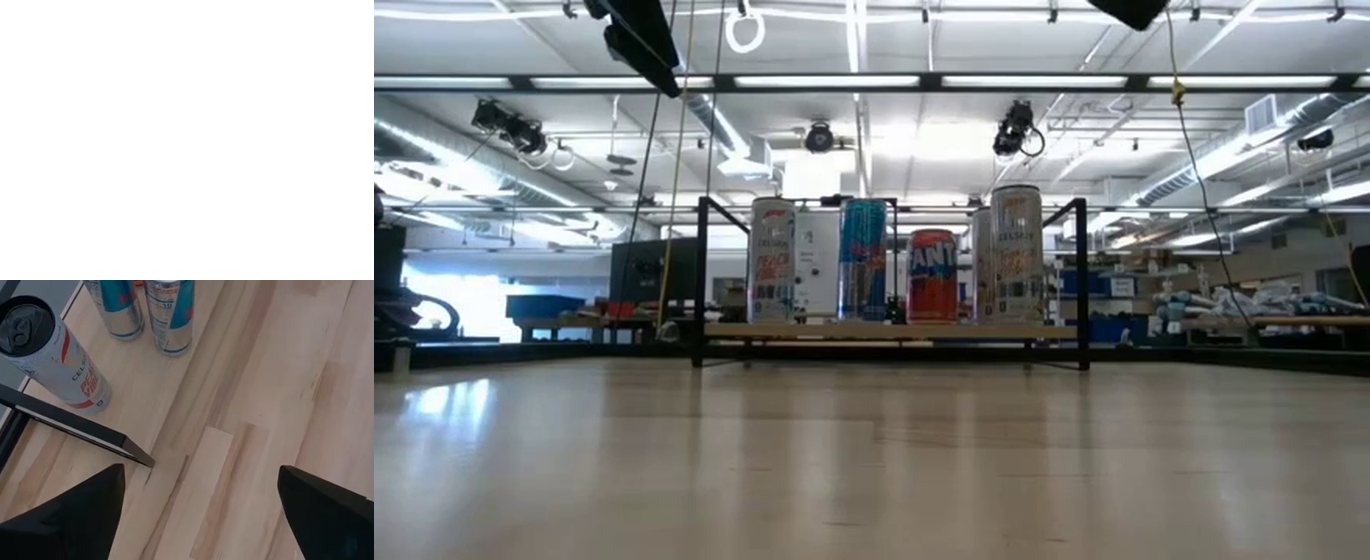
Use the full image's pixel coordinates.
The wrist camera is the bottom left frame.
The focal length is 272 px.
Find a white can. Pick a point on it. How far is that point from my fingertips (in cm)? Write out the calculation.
Where the fingertips would meet: at (209, 480), depth ≈ 11.0 cm
White can: at (53, 350), depth ≈ 21.7 cm
Forward = object depth - fingertip depth = 21.7 - 11.0 = 10.7 cm
Right of the fingertips ≈ -11.6 cm
Down from the fingertips ≈ -8.6 cm
Total distance = sqrt(forward^2 + right^2 + down^2) = sqrt(10.7^2 + (-11.6)^2 + (-8.6)^2) = 18.0 cm
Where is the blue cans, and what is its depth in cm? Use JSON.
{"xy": [170, 315], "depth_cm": 28.3}
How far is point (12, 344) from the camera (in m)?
0.210
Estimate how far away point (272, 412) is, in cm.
39.6
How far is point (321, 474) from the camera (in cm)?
37.5
